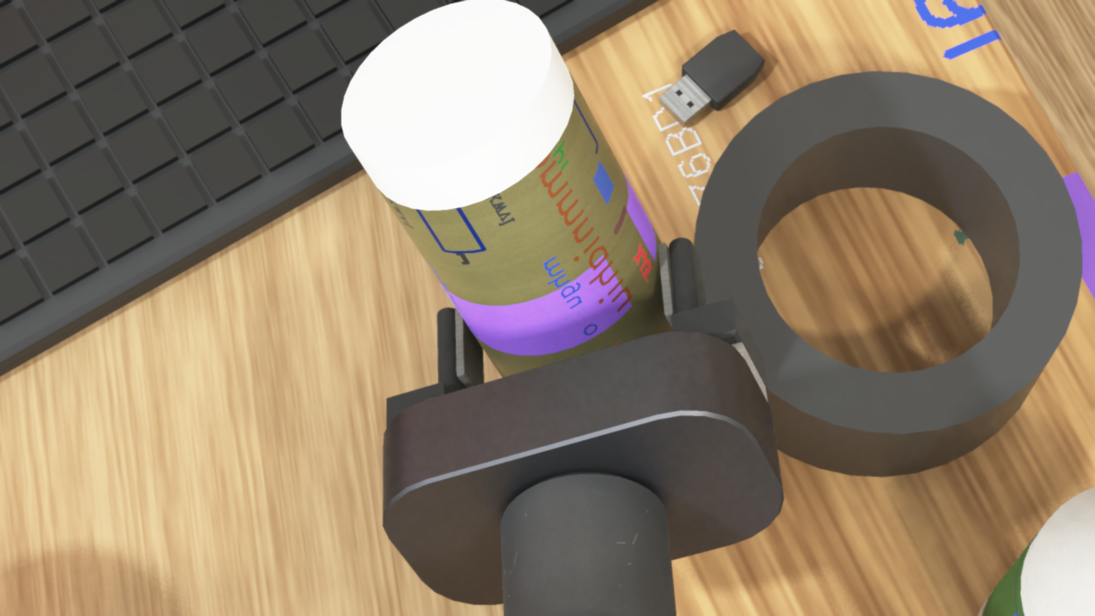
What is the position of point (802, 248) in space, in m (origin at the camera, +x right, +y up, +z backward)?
(0.079, 0.019, -0.726)

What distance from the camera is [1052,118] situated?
1.49 metres

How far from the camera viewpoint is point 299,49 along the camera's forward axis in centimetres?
73.1

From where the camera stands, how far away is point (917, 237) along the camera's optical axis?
2.382 ft

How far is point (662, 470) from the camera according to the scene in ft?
1.84

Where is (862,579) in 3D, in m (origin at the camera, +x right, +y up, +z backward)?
(0.093, -0.081, -0.691)

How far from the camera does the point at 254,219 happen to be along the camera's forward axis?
719mm

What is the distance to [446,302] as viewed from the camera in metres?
0.72

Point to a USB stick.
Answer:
[712, 77]

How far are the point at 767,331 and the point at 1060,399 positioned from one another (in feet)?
0.34

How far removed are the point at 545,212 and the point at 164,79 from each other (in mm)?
208

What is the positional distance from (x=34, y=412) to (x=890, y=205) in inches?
10.72

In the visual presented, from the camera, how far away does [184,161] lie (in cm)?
72.2

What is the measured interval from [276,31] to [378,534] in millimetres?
163

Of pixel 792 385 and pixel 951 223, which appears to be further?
pixel 951 223

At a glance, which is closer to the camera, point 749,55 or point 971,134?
point 971,134

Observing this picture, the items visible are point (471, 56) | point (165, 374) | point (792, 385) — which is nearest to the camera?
point (471, 56)

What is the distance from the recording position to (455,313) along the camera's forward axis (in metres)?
0.62

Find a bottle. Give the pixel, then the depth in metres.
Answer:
[506,184], 0.554 metres
